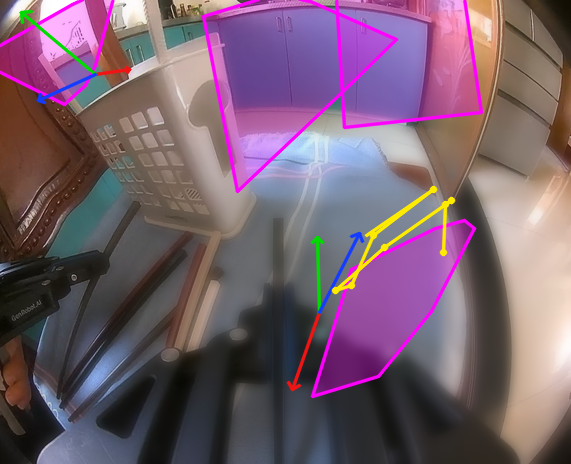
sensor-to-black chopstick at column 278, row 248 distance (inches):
5.7
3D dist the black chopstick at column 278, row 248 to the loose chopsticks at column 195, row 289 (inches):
3.1
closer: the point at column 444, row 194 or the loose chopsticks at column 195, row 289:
loose chopsticks at column 195, row 289
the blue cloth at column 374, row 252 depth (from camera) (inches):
6.6
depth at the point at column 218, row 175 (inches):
6.2
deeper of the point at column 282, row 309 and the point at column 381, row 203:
point at column 381, row 203
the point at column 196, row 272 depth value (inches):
6.9
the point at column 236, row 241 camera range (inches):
7.7
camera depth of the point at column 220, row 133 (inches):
6.0
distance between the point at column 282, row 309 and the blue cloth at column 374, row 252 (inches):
3.5
